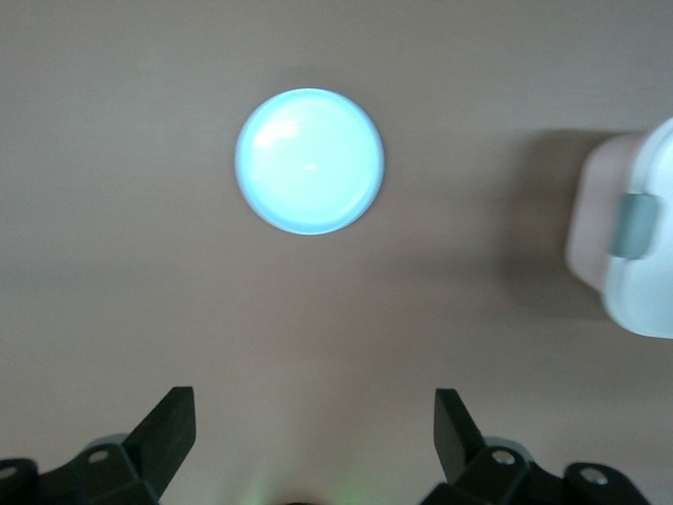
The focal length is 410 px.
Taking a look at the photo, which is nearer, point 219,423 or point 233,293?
point 233,293

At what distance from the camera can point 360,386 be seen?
24.69 inches

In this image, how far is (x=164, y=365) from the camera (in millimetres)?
623

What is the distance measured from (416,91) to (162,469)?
506mm

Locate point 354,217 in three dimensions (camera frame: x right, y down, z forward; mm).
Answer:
(20, -53, 545)

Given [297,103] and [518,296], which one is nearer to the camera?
[297,103]

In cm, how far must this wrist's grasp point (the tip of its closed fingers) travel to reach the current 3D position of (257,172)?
42.7

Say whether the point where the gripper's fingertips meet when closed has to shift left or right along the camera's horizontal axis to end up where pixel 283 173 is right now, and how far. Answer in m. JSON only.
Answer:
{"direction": "left", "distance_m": 0.065}

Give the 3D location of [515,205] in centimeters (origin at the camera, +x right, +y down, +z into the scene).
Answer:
(24.0, -7.0, 55.4)

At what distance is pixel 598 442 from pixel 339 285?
491 millimetres

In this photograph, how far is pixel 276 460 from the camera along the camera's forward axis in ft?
2.177

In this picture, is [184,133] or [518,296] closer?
[184,133]

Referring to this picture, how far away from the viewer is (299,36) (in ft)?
1.659

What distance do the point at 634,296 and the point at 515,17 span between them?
1.167ft

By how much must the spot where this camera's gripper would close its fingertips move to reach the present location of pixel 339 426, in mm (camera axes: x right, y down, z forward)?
(9, 207, 481)

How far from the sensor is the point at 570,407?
63.1cm

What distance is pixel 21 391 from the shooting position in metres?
0.639

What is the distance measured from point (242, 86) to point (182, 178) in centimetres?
14.6

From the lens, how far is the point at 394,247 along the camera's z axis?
571 mm

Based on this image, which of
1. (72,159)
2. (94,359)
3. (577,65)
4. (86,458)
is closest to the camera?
(86,458)

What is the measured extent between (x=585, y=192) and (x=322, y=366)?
1.424 ft

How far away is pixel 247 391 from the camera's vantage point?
63.2 centimetres

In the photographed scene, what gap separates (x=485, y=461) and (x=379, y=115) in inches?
19.11

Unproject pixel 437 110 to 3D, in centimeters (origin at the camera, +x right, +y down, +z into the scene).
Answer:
(12.7, -18.9, 52.5)

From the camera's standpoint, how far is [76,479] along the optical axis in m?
0.097

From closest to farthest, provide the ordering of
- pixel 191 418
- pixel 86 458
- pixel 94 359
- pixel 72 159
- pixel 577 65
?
pixel 86 458 → pixel 191 418 → pixel 577 65 → pixel 72 159 → pixel 94 359

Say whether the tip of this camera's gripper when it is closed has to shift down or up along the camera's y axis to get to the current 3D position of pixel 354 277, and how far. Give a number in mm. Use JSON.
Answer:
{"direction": "up", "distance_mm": 34}
